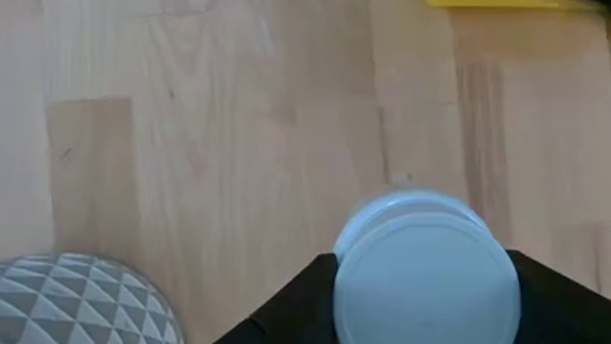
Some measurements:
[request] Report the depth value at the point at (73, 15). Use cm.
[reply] 29.7 centimeters.
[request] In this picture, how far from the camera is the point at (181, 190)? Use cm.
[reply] 28.6 centimeters.
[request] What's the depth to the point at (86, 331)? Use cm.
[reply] 19.8 centimeters.
